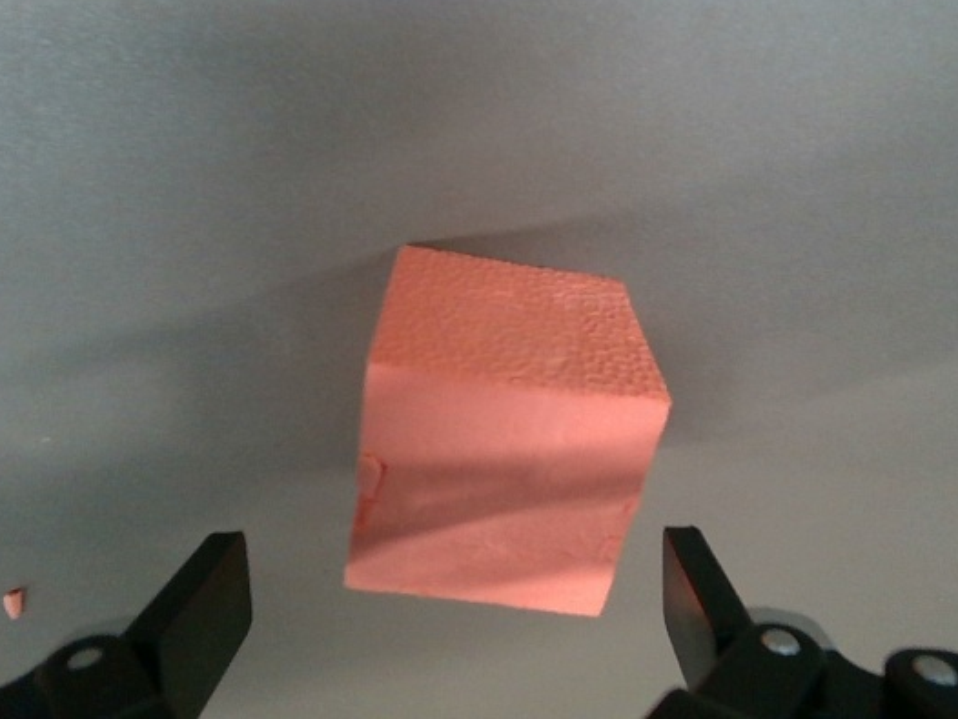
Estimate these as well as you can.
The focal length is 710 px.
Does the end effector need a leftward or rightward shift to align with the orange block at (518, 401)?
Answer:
Right
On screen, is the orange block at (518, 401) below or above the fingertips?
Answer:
Above
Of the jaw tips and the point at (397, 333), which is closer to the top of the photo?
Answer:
The point at (397, 333)
